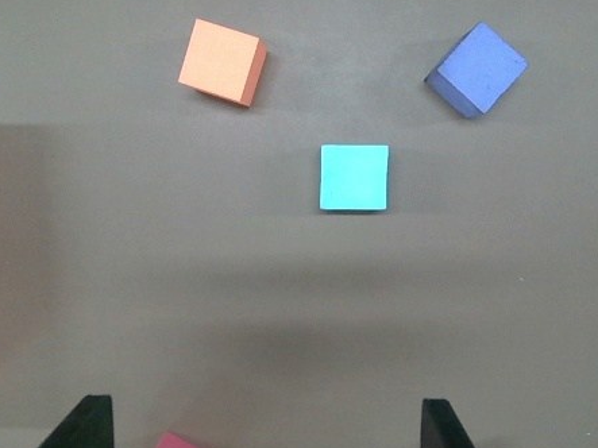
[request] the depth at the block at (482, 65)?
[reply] 46.3 cm
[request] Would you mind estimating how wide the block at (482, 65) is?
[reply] 7.3 cm
